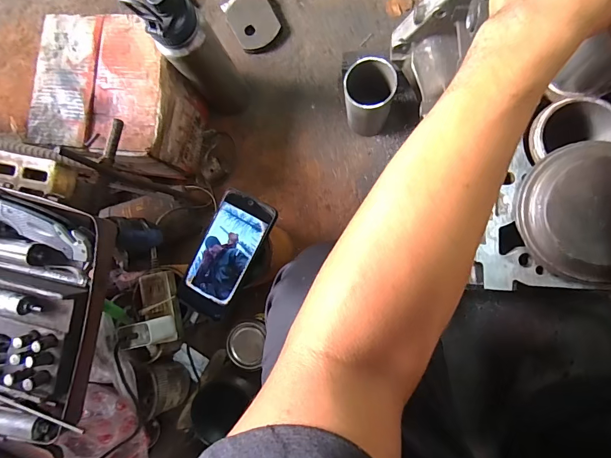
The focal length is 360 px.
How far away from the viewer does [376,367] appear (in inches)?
7.51

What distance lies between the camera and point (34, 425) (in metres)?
0.31

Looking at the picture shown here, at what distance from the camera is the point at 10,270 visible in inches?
12.98

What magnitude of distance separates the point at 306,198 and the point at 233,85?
0.23 meters

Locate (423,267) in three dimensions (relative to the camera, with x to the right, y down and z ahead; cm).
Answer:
(6.3, 2.1, 19.6)

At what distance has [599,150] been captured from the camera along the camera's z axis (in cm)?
34.0

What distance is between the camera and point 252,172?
0.69 meters

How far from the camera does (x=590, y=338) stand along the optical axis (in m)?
0.55

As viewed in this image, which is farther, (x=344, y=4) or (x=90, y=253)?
(x=344, y=4)

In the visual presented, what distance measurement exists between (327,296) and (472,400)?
526mm

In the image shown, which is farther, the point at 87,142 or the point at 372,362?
the point at 87,142

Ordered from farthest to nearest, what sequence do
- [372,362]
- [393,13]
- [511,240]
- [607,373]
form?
[393,13] > [607,373] > [511,240] > [372,362]

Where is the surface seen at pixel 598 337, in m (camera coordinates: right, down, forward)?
(0.438, 0.163, 0.546)

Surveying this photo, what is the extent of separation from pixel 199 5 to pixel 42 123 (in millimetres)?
388

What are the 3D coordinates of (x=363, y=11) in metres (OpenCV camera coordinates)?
(0.109, -0.408, 0.688)

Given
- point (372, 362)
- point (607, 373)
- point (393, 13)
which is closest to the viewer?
point (372, 362)

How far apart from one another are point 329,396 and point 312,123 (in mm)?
588

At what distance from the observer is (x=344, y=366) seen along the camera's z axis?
0.595 feet

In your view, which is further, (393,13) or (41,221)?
(393,13)

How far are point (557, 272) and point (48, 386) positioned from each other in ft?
1.54

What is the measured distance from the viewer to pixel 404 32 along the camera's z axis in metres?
0.53

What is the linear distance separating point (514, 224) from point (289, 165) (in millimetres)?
418

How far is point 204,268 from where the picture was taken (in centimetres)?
48.2
